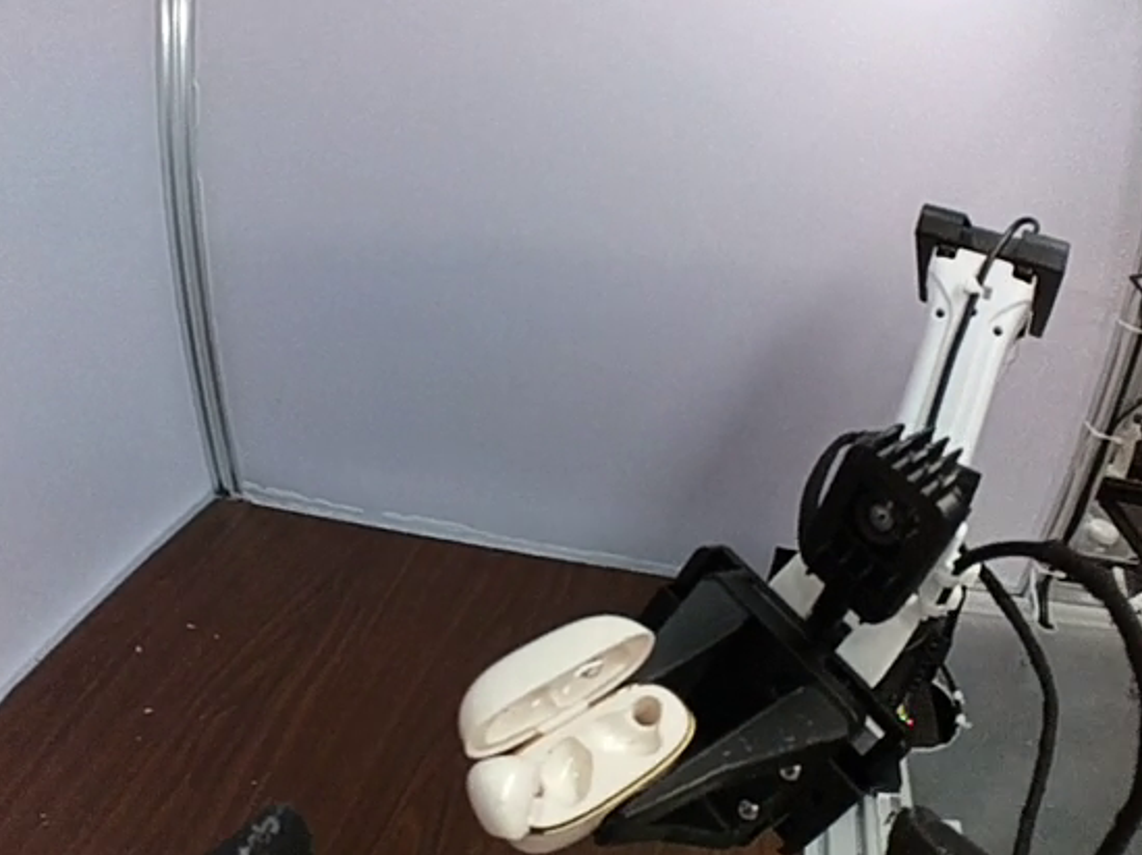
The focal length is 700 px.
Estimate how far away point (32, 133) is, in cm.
45.0
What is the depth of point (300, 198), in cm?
65.9
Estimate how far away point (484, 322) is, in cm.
69.1
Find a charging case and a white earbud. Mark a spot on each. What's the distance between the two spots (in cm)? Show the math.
Charging case: pixel (561, 741), depth ≈ 15.0 cm
White earbud: pixel (501, 783), depth ≈ 13.6 cm
Offset across the image ≈ 1.3 cm
Depth offset = 15.0 - 13.6 = 1.4 cm
Straight-line distance = √(offset across the image² + depth offset²) = √(1.3² + 1.4²) = 1.9 cm
